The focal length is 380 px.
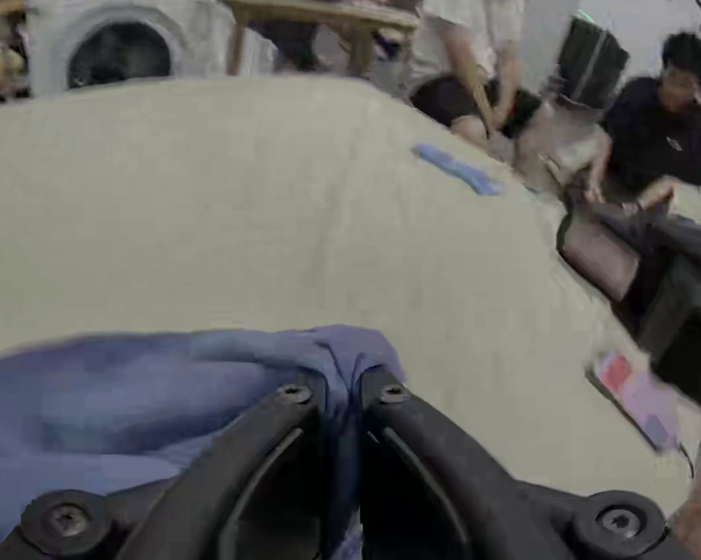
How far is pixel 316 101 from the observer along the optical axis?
2.509ft

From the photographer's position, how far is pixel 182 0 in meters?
0.82

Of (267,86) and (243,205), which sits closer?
(243,205)

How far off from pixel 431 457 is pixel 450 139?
2.816ft

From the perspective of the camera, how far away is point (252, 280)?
369mm

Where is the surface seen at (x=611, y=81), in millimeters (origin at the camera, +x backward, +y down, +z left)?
(-4539, -2954, -4293)

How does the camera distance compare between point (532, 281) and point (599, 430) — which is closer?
point (599, 430)

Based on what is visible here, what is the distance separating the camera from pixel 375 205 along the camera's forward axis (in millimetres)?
520

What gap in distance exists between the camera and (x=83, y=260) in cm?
31.9

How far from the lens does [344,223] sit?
47.3 centimetres

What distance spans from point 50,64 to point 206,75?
0.52m

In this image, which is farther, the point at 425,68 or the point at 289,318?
the point at 425,68

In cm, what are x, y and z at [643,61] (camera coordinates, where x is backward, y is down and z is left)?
(-430.3, -333.0, -502.7)

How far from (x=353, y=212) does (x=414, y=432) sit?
0.43 m

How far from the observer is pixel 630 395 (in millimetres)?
378

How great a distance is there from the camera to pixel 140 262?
1.124ft

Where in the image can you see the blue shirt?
(128, 402)

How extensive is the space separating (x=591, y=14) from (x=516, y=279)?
7.26 metres
